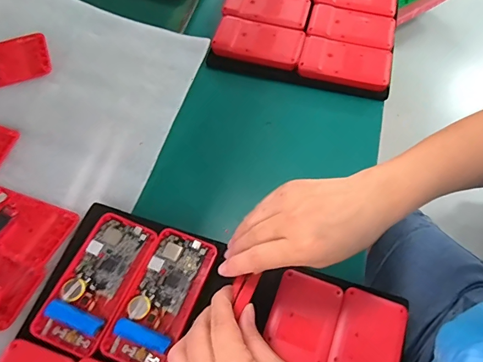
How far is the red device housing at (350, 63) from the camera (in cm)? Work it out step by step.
Edge pixels: (299, 55), (390, 73)
True span ≈ 12.5 cm
Apparent span = √((390 - 299)² + (73 - 55)²) = 93 px
Focal length ≈ 380 px
Distance from the camera = focal length · true span / apparent span = 380 · 12.5 / 93 = 51.1 cm
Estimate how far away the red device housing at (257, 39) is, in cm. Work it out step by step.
Edge pixels: (214, 34), (301, 53)
True span ≈ 12.0 cm
Apparent span = √((301 - 214)² + (53 - 34)²) = 89 px
Distance from the camera = focal length · true span / apparent span = 380 · 12.0 / 89 = 51.2 cm
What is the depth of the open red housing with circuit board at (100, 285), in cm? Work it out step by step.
Edge pixels: (126, 218), (56, 348)
True span ≈ 14.2 cm
Apparent span = √((126 - 56)² + (348 - 218)²) = 148 px
Distance from the camera = focal length · true span / apparent span = 380 · 14.2 / 148 = 36.5 cm
